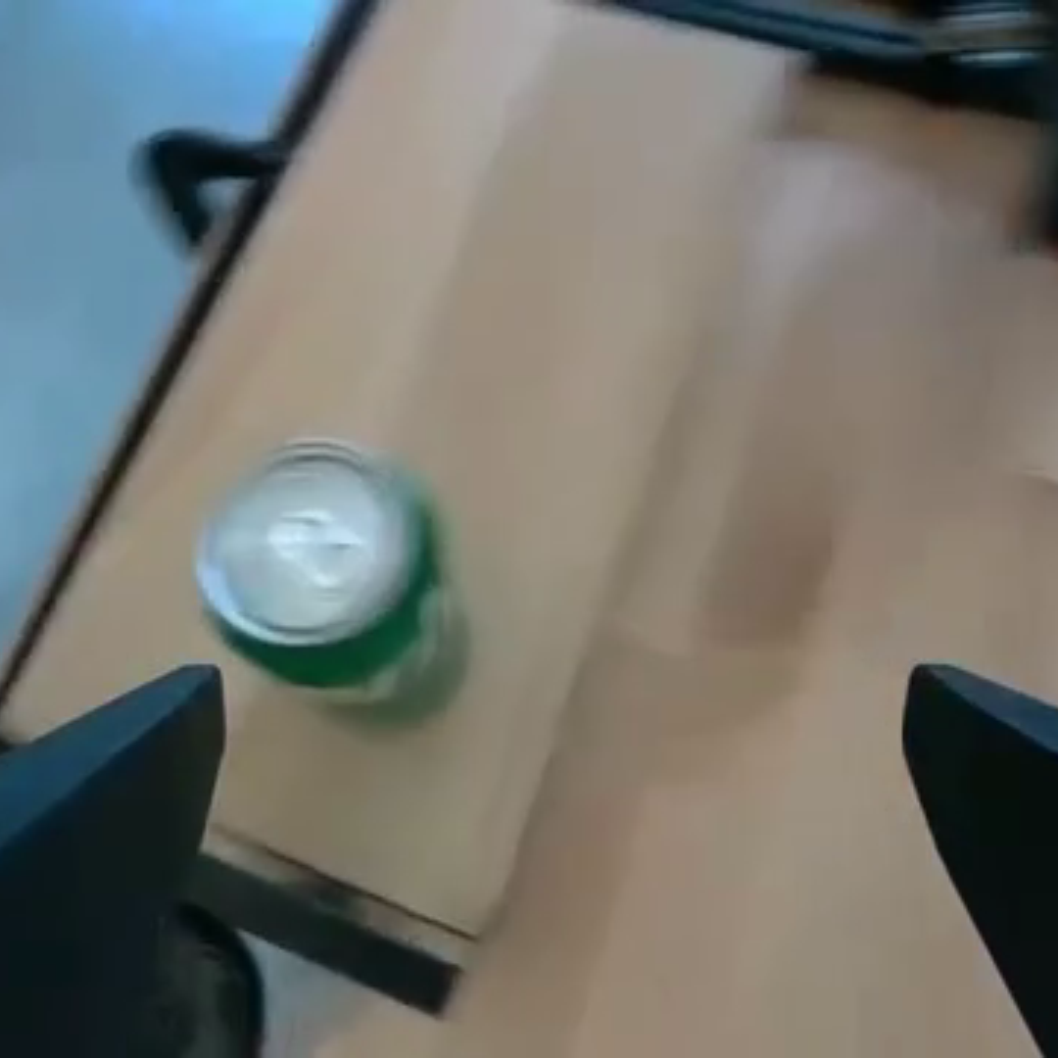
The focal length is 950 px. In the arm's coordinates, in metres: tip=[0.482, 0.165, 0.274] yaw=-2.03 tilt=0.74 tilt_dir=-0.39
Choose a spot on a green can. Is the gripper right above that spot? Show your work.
Green can: at (327, 601)
Spot straight below the gripper: (545, 862)
Error right in the image: about -0.052 m
Error up in the image: about 0.050 m
Image right, in the arm's axes = (cos(yaw), sin(yaw)) = (cos(-2.03), sin(-2.03)) = (-0.443, -0.896)
Image up, in the arm's axes = (-sin(yaw), cos(yaw)) = (0.896, -0.443)
Move = error right * image right + error up * image up = -0.052 * (-0.443, -0.896) + 0.050 * (0.896, -0.443) = (0.068, 0.024) m
New position = tip + move = (0.482, 0.165) + (0.068, 0.024) = (0.550, 0.189) m
Length of the move = sqrt(0.068^2 + 0.024^2) = 0.072 m
Lined up (within 0.02 m)? 0.072 >= 0.02, so no
